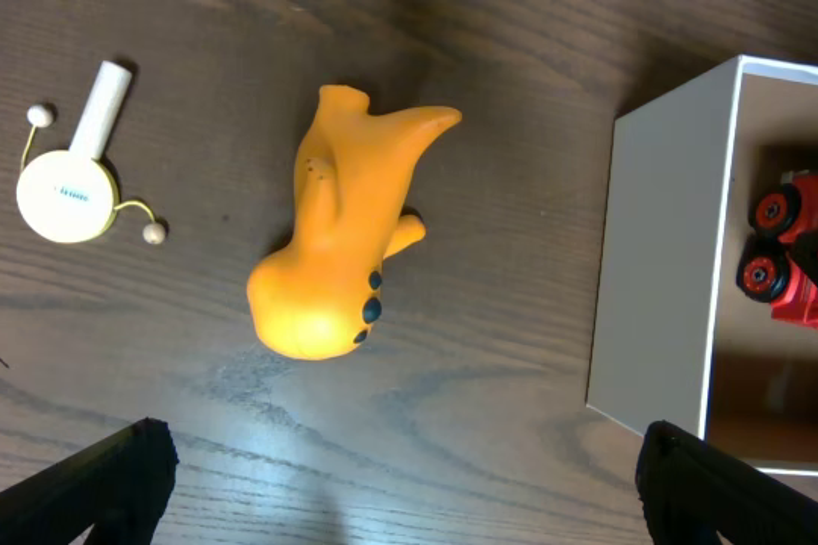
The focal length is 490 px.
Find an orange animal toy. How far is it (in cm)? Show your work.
Position in the image: (315, 280)
Endpoints: (298, 358), (390, 114)
Apparent span = √((390 − 298)² + (358 − 114)²) = 261 px
Real span ≈ 13.0 cm
Depth = focal length × real span / apparent span = 490 × 13.0 / 261 = 24.4 cm
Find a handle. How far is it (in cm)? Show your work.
Position in the image: (97, 120)
Endpoints: (84, 155), (117, 66)
Apparent span = √((117 − 84)² + (155 − 66)²) = 95 px
Real span ≈ 5.2 cm
Depth = focal length × real span / apparent span = 490 × 5.2 / 95 = 26.8 cm
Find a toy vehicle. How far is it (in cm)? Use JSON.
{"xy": [817, 202], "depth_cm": 28.7}
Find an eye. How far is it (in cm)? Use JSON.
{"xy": [373, 305], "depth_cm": 24.3}
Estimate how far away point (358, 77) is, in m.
0.30
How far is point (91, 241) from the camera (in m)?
0.28
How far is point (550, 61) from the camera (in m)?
0.31
